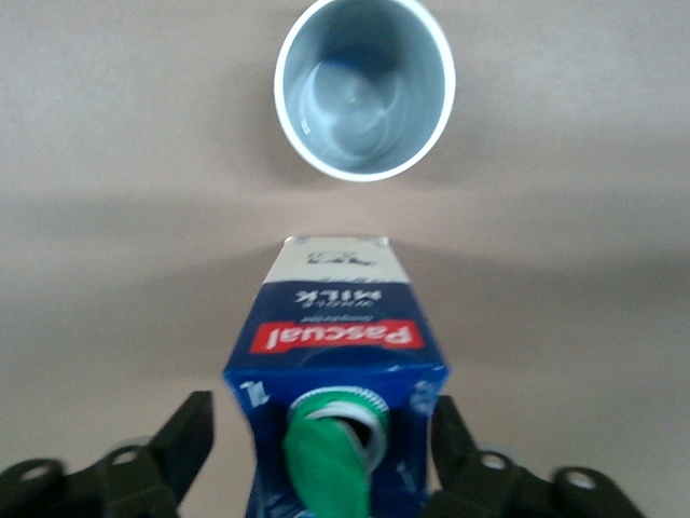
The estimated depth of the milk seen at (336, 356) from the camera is 133 mm.
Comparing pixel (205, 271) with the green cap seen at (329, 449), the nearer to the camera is the green cap seen at (329, 449).
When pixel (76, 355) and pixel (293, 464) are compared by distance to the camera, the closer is pixel (293, 464).
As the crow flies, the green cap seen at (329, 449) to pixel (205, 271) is 225 mm.
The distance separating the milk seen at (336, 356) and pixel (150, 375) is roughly 262 mm.
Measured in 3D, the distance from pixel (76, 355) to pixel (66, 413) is 57 mm.
